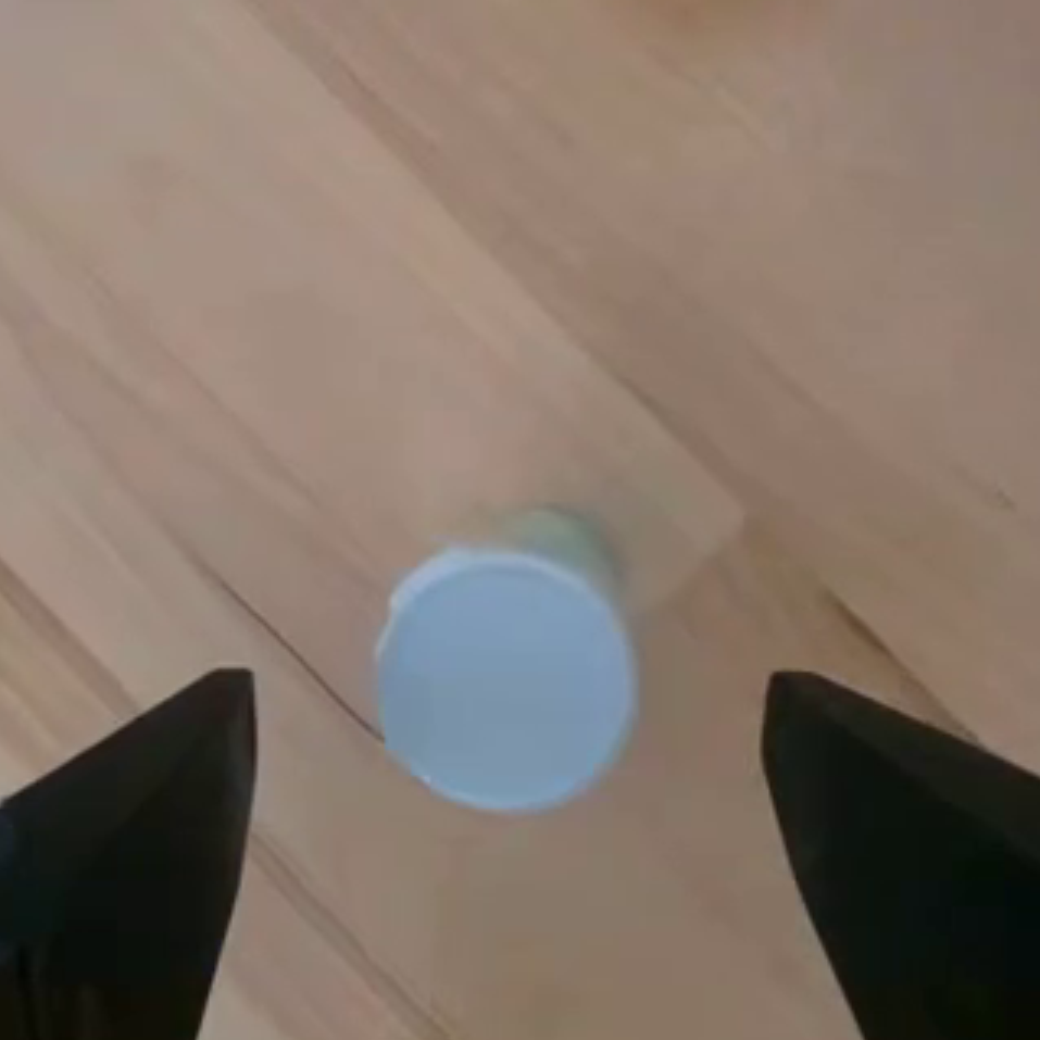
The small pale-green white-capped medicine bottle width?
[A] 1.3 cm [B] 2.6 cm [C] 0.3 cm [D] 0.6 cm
B
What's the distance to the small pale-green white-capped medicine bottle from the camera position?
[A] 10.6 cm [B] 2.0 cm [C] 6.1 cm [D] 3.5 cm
A
